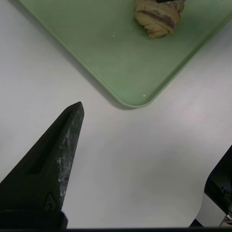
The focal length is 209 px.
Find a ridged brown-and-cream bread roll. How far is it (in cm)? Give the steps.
Pixel: (159, 17)
Endpoints: (136, 19), (180, 19)
Apparent size = 180 - 136 = 44 px
Actual size ≈ 5.9 cm
Depth = focal length · actual size / apparent size = 209 · 5.9 / 44 = 28.0 cm
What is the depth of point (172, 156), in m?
0.295
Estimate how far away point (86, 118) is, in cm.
26.6
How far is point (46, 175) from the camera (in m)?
0.073
